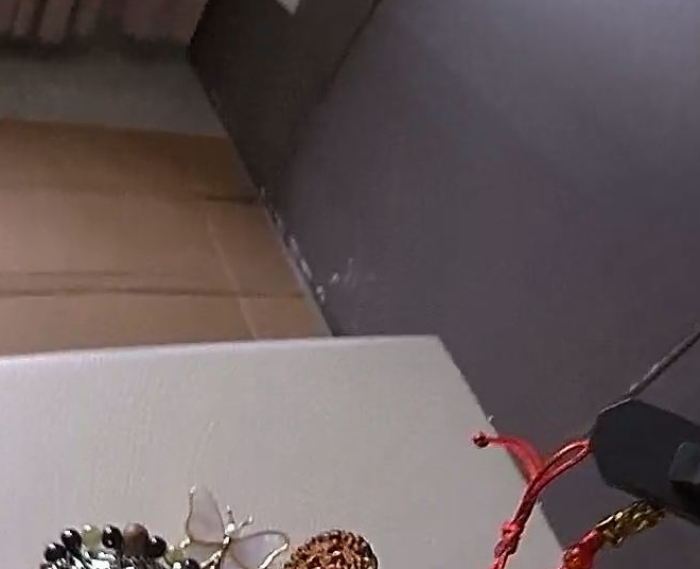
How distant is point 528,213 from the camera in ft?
2.460

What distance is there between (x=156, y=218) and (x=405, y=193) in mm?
425

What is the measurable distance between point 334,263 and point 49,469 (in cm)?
85.3

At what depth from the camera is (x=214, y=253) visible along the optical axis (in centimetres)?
106.7

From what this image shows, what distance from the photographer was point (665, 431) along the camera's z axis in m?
0.119

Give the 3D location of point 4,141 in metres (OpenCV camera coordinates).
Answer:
(-0.613, -0.299, 1.066)

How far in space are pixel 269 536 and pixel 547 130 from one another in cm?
63.5

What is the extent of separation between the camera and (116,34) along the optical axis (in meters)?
1.459

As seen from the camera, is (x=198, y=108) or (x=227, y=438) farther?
(x=198, y=108)

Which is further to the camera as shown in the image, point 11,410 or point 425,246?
point 425,246

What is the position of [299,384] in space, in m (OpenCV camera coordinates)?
(-0.023, 0.045, 0.293)

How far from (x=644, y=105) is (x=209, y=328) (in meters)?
0.645

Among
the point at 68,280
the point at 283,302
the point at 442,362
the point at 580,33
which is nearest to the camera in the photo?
the point at 442,362

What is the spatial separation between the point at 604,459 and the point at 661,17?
2.154ft

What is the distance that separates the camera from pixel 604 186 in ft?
2.195

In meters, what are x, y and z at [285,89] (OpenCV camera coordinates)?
(-0.116, -0.377, 1.210)

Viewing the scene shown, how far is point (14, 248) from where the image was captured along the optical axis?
2.893ft

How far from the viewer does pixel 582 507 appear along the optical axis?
647mm

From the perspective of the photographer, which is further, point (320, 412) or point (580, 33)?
point (580, 33)

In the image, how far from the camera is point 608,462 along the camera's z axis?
125 mm

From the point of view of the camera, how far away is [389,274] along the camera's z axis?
93.8 cm

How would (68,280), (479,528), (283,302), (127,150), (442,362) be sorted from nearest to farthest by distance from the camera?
(479,528)
(442,362)
(68,280)
(283,302)
(127,150)

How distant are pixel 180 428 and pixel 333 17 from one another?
1.005 metres
